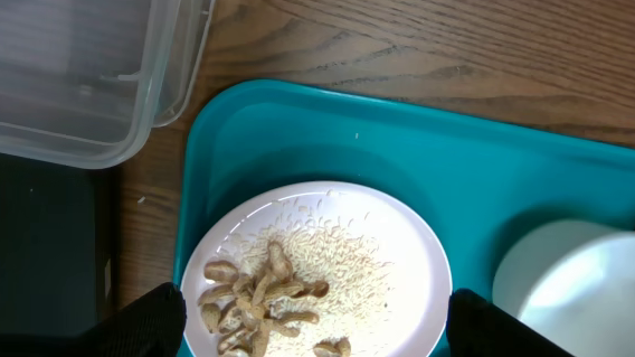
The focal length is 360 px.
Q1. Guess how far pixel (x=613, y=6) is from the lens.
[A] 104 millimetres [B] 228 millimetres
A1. [B]

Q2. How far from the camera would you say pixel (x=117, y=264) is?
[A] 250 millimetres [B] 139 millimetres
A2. [A]

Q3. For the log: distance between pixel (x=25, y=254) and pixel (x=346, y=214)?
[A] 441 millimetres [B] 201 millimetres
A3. [B]

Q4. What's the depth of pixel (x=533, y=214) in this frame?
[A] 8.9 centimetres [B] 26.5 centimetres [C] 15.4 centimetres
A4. [B]

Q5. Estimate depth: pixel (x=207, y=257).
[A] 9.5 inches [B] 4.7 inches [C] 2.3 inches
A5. [A]

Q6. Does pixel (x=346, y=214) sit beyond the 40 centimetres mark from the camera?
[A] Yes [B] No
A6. [B]

